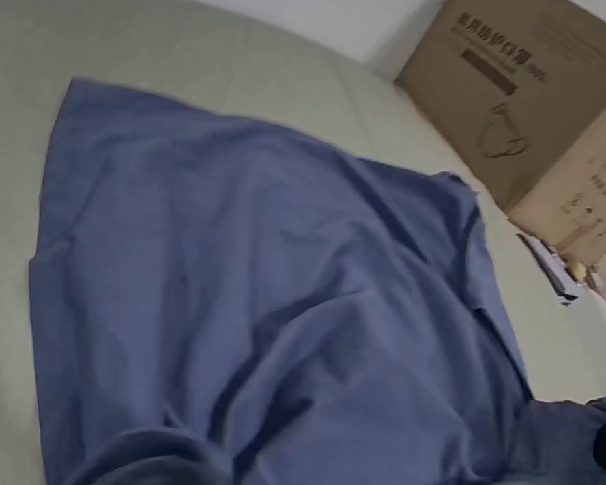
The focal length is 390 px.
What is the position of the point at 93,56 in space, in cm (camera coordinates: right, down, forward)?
(-23.0, -23.8, 39.2)

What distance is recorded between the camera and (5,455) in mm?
110

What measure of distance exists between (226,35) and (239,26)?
0.12 meters

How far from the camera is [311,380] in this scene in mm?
209

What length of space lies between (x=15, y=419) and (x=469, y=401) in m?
0.31

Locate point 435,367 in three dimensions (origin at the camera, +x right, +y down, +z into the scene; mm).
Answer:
(106, 90, 283)

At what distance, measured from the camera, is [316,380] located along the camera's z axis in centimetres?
21.1

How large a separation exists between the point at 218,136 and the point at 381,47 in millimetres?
952

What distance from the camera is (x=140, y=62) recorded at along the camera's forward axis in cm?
42.3

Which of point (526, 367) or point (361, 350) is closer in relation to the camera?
point (361, 350)

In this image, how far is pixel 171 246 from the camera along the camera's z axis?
226 mm

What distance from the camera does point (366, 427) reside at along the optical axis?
208mm

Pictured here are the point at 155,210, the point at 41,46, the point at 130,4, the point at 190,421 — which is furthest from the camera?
the point at 130,4

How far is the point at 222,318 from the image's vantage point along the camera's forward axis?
20.7 centimetres

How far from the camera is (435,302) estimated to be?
32.7 centimetres

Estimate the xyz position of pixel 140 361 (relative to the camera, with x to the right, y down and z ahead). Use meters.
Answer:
(-0.075, 0.054, 0.163)

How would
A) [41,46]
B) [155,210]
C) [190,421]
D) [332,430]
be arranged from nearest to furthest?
[190,421], [332,430], [155,210], [41,46]

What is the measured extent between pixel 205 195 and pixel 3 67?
0.29m

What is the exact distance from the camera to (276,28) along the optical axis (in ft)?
3.05

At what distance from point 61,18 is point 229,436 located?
2.043 ft

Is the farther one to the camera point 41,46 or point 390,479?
point 41,46

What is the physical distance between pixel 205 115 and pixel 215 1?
0.72m

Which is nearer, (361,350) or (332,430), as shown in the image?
(332,430)
